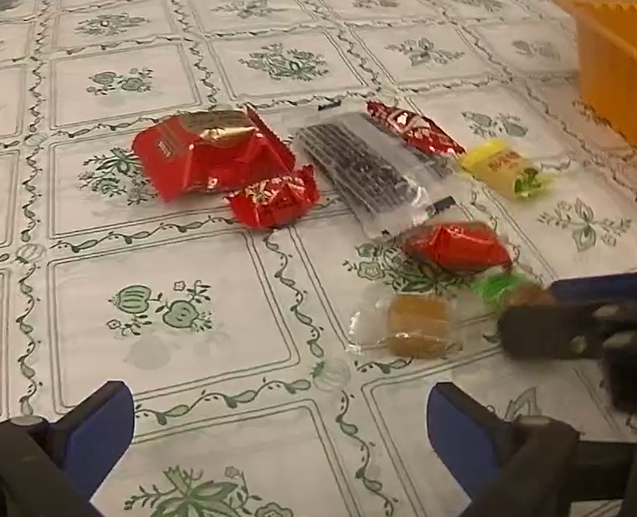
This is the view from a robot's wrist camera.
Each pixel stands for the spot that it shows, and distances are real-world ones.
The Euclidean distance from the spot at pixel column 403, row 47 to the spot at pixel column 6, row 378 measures 32cm.
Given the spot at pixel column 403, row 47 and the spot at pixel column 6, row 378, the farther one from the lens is the spot at pixel column 403, row 47.
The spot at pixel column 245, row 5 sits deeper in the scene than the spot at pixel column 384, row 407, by 22cm.
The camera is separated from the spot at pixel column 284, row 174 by 26cm.
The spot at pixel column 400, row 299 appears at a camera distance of 22cm.
